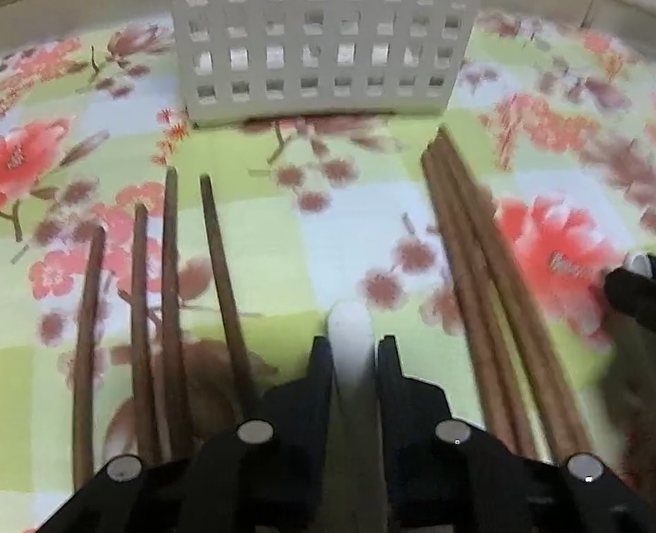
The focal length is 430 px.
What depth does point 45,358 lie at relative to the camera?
0.136 metres

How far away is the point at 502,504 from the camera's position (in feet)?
0.184

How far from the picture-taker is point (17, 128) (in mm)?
210

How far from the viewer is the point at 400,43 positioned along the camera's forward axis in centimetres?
18.5

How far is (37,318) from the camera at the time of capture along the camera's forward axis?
0.145 meters

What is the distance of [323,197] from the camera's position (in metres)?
0.189

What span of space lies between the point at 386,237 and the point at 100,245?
0.123 meters

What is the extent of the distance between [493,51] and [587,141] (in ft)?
0.374

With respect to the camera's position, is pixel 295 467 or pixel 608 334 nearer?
pixel 295 467

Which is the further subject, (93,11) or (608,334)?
(93,11)

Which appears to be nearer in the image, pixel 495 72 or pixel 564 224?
pixel 564 224

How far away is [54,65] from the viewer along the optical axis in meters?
0.251

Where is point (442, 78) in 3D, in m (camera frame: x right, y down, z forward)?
(0.060, -0.099, 0.206)

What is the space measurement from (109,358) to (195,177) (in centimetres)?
9.2

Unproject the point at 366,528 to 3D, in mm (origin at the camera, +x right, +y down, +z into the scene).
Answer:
(10, 79, 112)

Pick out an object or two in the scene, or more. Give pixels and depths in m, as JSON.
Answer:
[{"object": "flowered tablecloth", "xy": [7, 162], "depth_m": 0.192}, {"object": "loose group", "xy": [140, 315], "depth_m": 0.149}]

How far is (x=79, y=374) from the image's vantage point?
13.5 cm

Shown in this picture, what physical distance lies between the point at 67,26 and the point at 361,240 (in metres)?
0.315
